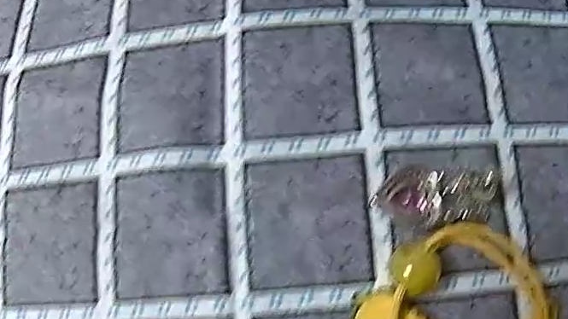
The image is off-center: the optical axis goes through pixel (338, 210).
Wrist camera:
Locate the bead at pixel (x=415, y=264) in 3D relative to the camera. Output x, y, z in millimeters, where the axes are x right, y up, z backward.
(18, -11, -136)
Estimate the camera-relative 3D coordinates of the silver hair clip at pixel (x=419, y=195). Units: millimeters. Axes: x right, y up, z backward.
(20, 8, -146)
